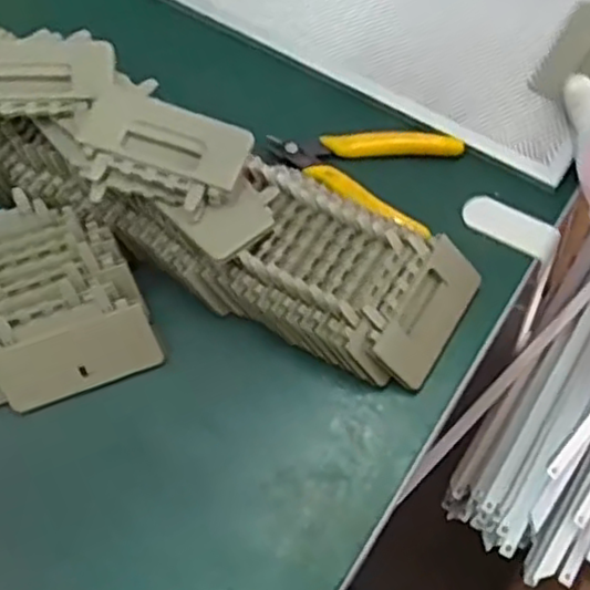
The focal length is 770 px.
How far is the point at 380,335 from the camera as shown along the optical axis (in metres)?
0.427

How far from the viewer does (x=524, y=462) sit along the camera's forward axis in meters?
0.550

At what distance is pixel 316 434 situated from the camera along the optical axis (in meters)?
0.448

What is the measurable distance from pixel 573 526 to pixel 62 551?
12.89 inches

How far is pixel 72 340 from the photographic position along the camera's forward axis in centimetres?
44.6

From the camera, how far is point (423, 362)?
0.443 metres

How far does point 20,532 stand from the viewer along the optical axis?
433 mm

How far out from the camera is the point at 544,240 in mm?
474

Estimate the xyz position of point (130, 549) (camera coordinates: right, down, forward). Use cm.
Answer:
(-8.8, 14.2, 42.7)

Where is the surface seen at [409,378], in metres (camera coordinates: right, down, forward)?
(0.067, 0.050, 0.437)

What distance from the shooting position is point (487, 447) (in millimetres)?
562

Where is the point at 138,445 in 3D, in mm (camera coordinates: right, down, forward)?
(-88, 91, 462)

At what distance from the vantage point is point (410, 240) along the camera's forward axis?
447 mm
